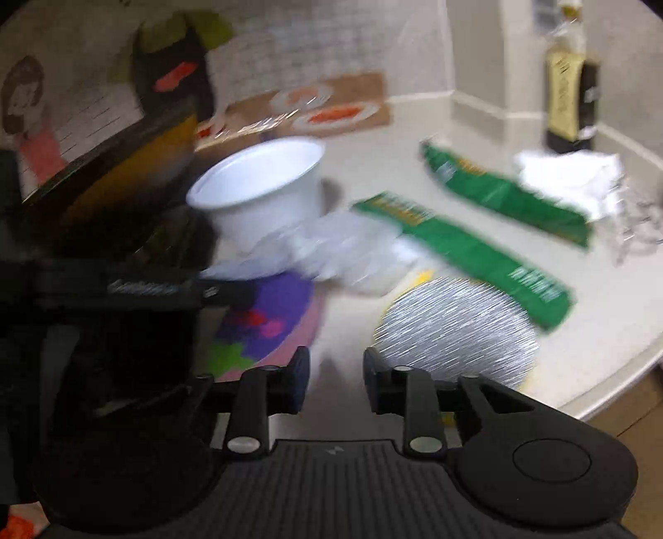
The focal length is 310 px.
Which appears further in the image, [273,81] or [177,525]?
[273,81]

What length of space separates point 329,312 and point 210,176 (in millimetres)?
222

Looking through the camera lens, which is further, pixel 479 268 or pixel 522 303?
pixel 479 268

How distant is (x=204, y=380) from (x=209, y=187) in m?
0.30

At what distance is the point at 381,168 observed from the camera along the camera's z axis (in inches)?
16.50

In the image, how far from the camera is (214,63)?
1.426ft

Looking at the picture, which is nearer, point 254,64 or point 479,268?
point 479,268

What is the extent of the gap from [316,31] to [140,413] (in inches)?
24.13

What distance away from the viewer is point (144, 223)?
27.8cm

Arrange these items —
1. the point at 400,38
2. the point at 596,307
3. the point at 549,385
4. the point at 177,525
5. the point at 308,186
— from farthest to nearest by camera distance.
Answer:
the point at 400,38, the point at 308,186, the point at 596,307, the point at 549,385, the point at 177,525

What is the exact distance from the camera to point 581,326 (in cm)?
18.0

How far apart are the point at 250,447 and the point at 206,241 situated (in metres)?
0.34

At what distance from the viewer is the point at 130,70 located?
392mm

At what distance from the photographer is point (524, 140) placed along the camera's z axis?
409 millimetres

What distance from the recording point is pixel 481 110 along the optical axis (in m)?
0.45

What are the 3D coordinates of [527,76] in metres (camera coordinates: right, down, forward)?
(0.311, -0.331, 0.343)

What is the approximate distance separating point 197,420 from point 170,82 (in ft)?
2.04

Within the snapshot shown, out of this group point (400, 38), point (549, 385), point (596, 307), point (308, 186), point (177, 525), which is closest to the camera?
point (177, 525)

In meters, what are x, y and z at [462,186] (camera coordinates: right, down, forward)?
(0.150, -0.113, 0.331)

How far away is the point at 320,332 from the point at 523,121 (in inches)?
18.51

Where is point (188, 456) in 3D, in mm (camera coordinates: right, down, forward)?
(-29, 34, 49)

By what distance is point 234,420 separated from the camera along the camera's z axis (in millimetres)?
65

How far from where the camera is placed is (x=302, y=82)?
494 millimetres
